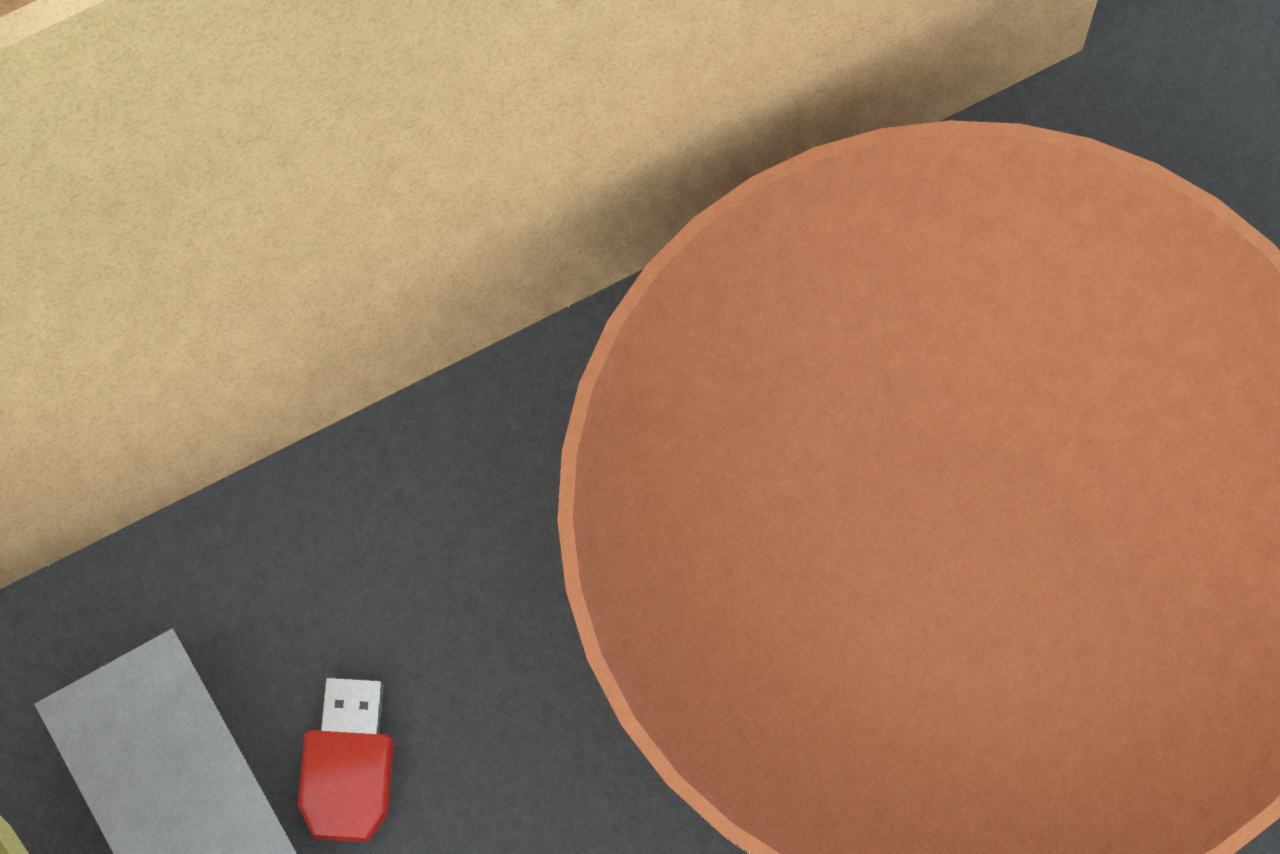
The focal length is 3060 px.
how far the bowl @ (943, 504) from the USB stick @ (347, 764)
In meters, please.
about 0.140 m
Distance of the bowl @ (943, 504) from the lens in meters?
about 0.665 m
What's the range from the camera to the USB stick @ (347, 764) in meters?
about 0.643 m
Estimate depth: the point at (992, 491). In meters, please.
about 0.666 m
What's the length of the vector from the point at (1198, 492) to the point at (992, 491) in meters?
about 0.044 m
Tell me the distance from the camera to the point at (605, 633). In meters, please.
about 0.614 m
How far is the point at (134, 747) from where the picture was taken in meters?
about 0.635 m
